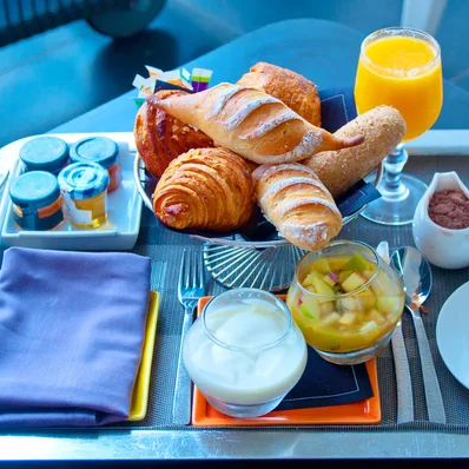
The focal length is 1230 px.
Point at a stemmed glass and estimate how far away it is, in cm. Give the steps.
Pixel: (405, 91)
Edge pixels: (396, 223), (401, 27)
Span in pixels = sqrt((401 - 396)^2 + (223 - 27)^2) = 196 px
Physical span ≈ 17.3 cm
Depth = focal length * physical span / span in pixels = 1230 * 17.3 / 196 = 108.6 cm
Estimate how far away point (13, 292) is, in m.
0.97
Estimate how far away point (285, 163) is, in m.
0.99
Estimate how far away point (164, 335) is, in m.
0.97
